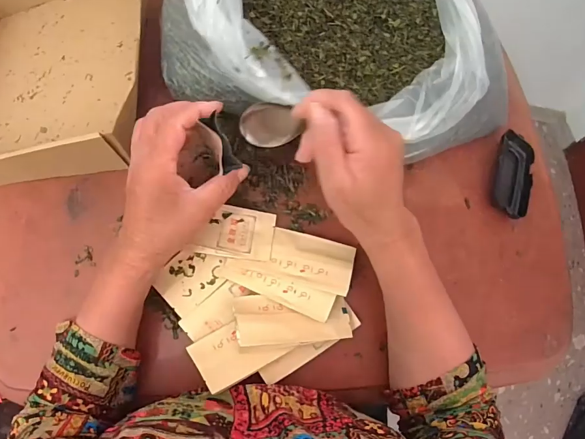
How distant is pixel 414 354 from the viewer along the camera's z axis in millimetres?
337

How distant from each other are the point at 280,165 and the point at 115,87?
0.225 metres

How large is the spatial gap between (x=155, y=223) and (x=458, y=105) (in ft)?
1.012

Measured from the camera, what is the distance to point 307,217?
42.0cm

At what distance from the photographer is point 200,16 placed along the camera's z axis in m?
0.330

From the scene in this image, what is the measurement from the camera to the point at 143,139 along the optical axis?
0.310 meters

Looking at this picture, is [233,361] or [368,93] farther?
[368,93]

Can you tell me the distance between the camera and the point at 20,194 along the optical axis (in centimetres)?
40.5

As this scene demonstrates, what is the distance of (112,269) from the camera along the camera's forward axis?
1.043 feet

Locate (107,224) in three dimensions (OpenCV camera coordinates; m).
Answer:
(-0.199, 0.002, 0.403)

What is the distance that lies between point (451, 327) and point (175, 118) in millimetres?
296

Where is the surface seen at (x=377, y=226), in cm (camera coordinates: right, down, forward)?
(6.7, 0.4, 31.0)

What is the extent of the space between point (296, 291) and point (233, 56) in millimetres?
220

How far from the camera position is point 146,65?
1.531 ft

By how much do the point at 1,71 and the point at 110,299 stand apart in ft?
1.388

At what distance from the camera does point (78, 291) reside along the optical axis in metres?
0.389

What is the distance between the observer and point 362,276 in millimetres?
410

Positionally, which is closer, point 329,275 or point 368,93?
point 329,275

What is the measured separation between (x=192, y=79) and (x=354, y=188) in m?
0.220

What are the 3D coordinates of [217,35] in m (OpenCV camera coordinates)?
(-0.056, -0.163, 0.323)
